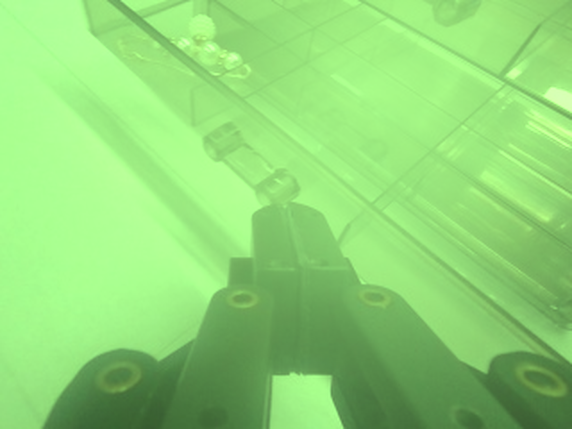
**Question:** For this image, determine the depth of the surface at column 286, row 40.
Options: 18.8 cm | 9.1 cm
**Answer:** 18.8 cm

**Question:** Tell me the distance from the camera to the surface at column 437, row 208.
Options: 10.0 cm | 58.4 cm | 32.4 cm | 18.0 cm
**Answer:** 18.0 cm

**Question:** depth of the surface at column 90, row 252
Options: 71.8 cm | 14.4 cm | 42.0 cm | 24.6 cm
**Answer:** 14.4 cm

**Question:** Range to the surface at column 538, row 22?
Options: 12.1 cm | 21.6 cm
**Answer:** 12.1 cm

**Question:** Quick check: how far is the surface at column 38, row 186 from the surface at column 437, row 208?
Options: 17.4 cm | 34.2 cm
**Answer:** 17.4 cm

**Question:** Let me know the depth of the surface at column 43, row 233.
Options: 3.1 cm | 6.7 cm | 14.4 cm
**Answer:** 14.4 cm

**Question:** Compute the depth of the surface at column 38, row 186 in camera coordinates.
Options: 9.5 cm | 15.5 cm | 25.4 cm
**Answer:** 15.5 cm

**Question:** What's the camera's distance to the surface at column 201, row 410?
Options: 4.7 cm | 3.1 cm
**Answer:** 4.7 cm

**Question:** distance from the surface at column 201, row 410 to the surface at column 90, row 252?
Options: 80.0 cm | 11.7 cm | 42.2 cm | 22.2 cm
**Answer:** 11.7 cm

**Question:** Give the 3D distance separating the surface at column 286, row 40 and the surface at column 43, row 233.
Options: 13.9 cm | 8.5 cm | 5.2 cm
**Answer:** 13.9 cm

